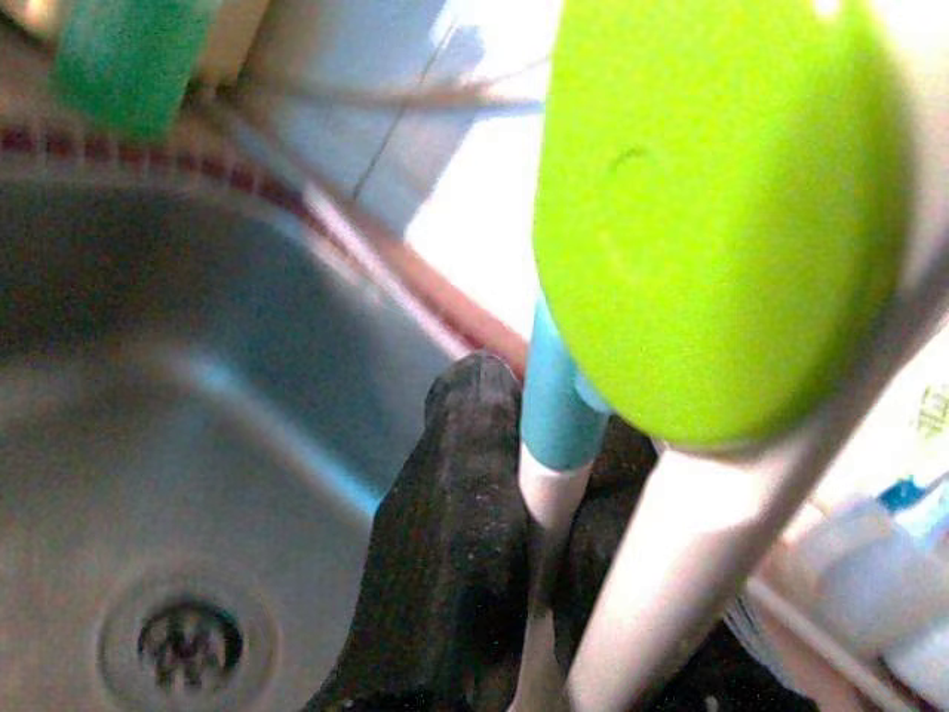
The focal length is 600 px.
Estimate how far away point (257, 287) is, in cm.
39.9
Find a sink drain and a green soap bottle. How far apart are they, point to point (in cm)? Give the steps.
Sink drain: pixel (186, 644), depth ≈ 29.2 cm
Green soap bottle: pixel (126, 55), depth ≈ 30.4 cm
Offset across the image ≈ 29.9 cm
Depth offset = 30.4 - 29.2 = 1.2 cm
Distance = sqrt(offset across the image^2 + depth offset^2) = sqrt(29.9^2 + 1.2^2) = 29.9 cm
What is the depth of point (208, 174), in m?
0.368
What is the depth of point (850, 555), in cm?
31.3
